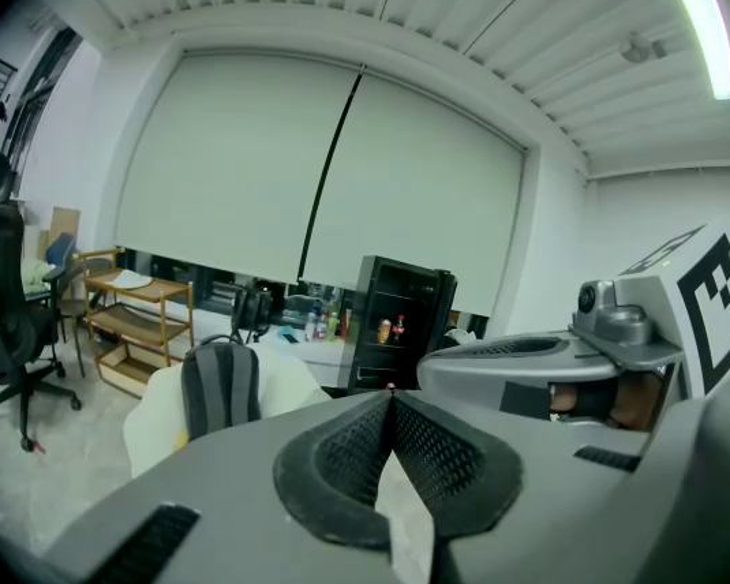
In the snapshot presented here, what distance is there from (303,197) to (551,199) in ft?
7.127

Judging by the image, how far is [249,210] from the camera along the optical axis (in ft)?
4.141

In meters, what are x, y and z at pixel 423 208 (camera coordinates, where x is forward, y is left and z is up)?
(1.431, -0.429, 0.633)

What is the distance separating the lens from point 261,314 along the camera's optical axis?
129.3cm

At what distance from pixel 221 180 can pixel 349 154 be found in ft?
2.971

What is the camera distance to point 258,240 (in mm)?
1310

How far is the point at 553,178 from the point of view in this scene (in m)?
1.339

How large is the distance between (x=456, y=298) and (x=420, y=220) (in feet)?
2.316

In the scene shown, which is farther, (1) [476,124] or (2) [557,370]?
(1) [476,124]

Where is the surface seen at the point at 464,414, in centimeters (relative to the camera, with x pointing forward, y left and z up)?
(7.4, -4.1, -5.3)

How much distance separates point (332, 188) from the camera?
1320 mm

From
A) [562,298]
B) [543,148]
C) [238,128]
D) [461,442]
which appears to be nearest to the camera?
[461,442]

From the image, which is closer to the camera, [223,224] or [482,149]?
[223,224]

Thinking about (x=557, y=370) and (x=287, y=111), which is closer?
(x=557, y=370)

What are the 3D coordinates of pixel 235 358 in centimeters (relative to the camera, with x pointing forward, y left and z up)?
(66.2, 46.0, -23.1)

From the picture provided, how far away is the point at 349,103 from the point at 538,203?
177.5cm

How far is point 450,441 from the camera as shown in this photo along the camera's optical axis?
0.205 ft

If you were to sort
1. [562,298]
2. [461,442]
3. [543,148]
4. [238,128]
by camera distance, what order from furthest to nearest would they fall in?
[562,298] > [543,148] > [238,128] > [461,442]

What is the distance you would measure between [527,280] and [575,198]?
4.014ft

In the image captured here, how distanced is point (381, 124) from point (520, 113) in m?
1.293

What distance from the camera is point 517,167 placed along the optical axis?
147.6 centimetres

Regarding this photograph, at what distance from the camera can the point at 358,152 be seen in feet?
4.237

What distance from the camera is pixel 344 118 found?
1228 mm
